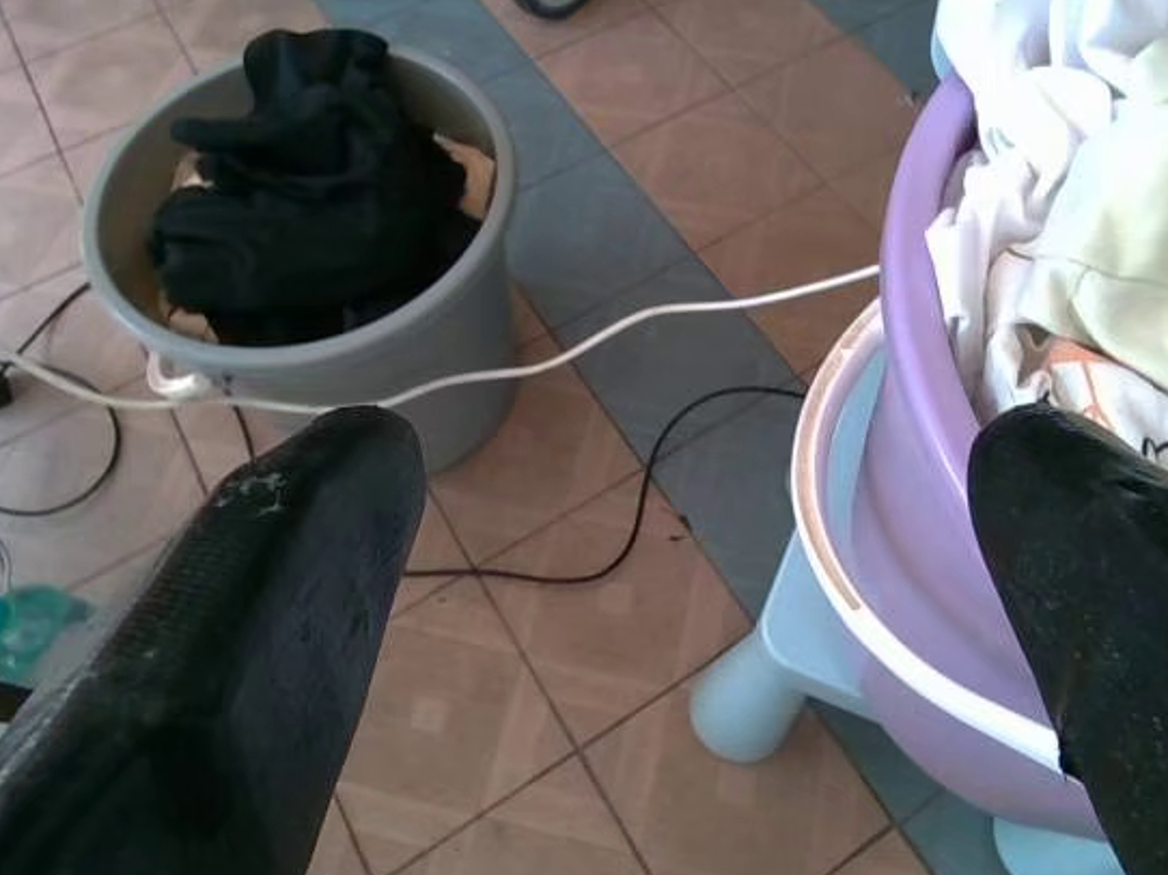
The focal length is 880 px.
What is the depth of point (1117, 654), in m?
0.071
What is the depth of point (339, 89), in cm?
63.4
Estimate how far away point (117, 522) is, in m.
0.874
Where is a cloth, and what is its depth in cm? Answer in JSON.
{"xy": [326, 218], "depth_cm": 60.7}
